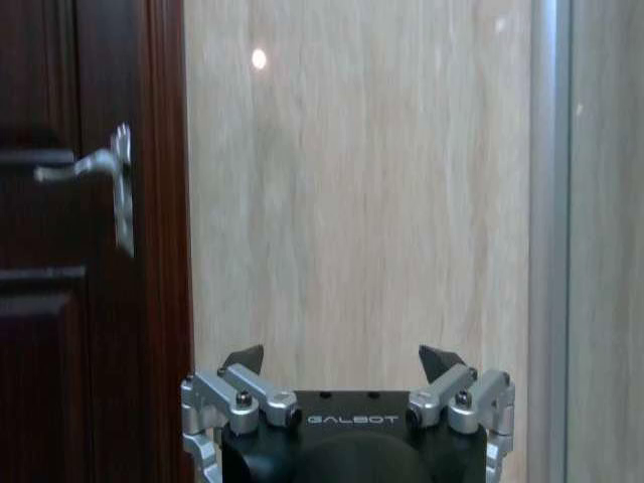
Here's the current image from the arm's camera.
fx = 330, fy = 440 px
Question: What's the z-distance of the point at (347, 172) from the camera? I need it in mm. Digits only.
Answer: 455

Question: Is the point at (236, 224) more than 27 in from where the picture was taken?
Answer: no

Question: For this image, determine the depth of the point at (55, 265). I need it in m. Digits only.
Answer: 0.469

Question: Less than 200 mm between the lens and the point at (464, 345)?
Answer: no

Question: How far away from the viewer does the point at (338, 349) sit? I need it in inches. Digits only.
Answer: 18.0

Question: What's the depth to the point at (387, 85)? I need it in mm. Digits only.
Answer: 456

